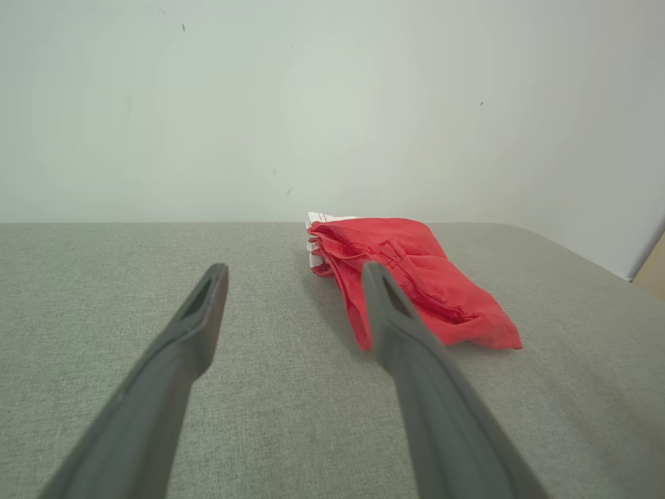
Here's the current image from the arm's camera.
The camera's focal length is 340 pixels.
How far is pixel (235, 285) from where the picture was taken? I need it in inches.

It's about 12.6 inches away.

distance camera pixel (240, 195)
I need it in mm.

It's roughly 638 millimetres from the lens.

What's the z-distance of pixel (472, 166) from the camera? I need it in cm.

79.4 centimetres, roughly.

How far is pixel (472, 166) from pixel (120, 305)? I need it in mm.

~757 millimetres

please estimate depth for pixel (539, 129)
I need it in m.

The depth is 0.814 metres.

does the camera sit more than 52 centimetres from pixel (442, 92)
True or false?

true

